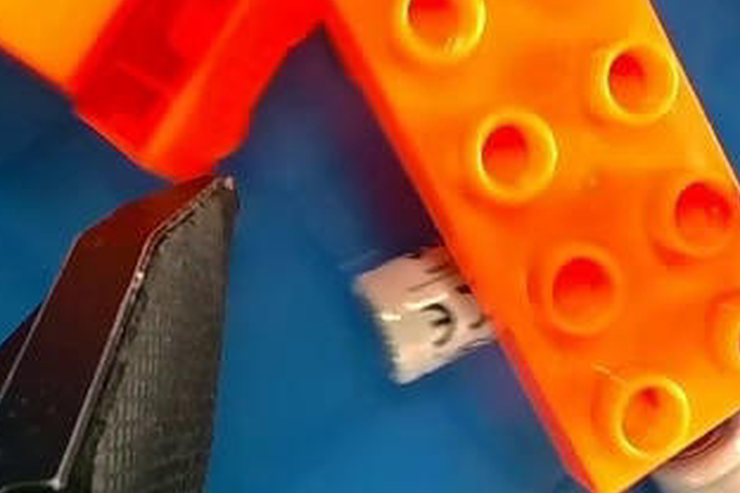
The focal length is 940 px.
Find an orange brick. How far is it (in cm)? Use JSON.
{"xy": [501, 43], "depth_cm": 10.6}
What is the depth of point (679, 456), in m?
0.121
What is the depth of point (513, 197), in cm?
10.4
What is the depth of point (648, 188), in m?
0.108
